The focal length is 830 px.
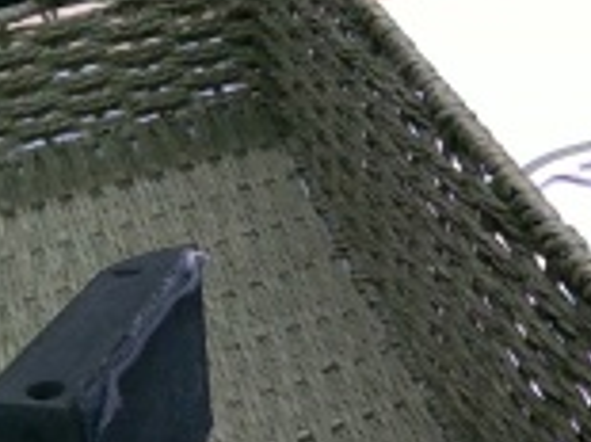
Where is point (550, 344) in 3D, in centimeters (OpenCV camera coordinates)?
(5.9, 2.9, 18.5)

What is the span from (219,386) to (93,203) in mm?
111

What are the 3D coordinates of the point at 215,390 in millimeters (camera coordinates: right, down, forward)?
(-27, 58, 286)

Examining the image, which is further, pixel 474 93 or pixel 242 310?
pixel 474 93

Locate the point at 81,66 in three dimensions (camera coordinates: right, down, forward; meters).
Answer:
(-0.087, -0.063, 0.368)

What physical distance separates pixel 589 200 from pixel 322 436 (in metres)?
0.164

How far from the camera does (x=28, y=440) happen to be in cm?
7.5

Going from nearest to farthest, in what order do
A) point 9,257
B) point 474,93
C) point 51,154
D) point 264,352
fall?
point 264,352 < point 9,257 < point 51,154 < point 474,93

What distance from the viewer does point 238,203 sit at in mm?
355

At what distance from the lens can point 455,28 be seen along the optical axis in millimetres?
457

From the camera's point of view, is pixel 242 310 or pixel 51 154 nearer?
pixel 242 310

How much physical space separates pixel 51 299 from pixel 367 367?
12.2cm

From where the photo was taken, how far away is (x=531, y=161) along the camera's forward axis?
370 mm

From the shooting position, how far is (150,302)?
9.3 centimetres

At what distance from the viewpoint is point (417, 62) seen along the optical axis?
0.222 m

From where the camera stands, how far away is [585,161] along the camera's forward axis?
0.367 metres

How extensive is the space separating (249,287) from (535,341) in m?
0.148

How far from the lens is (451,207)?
0.220 metres

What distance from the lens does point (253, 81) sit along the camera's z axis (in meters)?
0.393

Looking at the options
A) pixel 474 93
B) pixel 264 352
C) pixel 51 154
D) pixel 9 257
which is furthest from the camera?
pixel 474 93

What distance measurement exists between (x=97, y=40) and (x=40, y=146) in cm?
5.5

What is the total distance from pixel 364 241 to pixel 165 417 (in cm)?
21.5

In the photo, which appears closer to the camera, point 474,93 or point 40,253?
point 40,253
